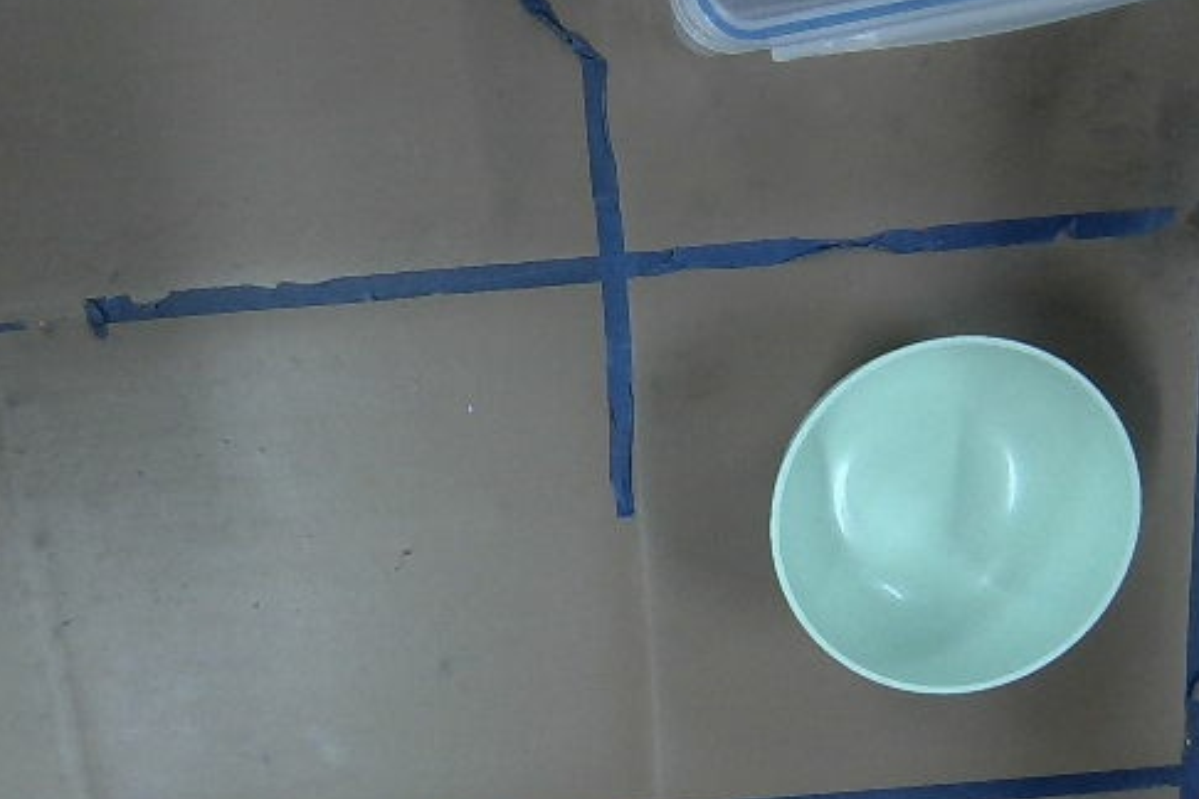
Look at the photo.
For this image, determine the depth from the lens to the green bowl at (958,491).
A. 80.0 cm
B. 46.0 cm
B
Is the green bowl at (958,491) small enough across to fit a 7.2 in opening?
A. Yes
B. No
A
